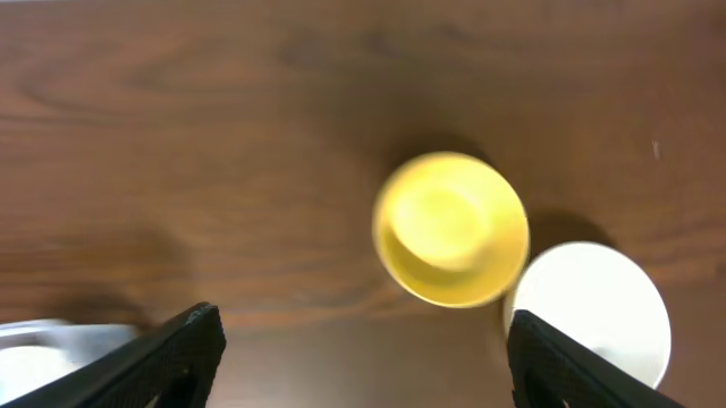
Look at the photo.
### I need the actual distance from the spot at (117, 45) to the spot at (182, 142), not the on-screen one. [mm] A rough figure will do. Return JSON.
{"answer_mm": 123}

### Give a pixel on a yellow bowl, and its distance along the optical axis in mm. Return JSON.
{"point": [450, 230], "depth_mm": 330}

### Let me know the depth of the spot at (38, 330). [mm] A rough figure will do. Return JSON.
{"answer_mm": 298}

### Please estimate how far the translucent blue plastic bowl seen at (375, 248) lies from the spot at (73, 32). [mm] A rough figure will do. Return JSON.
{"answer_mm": null}

